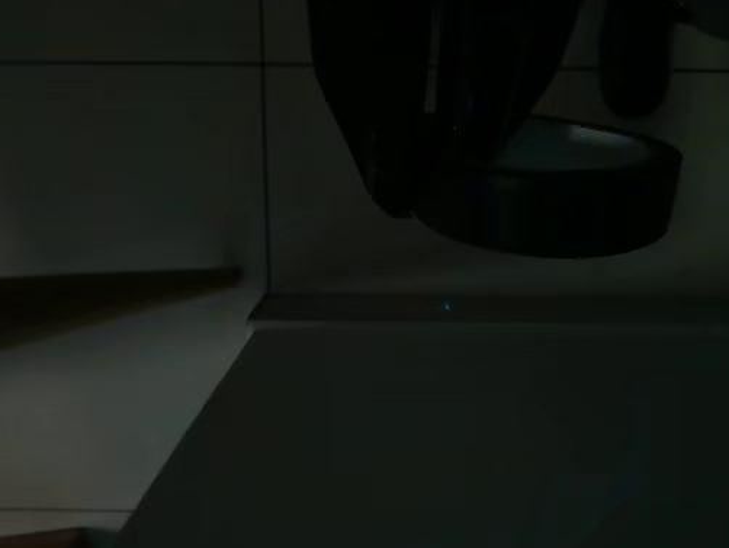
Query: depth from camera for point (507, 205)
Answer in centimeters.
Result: about 7.8 centimeters
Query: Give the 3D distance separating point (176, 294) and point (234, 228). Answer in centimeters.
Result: about 15.8 centimeters
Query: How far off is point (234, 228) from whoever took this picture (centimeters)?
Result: about 72.2 centimeters
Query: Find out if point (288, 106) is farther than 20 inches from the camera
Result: yes
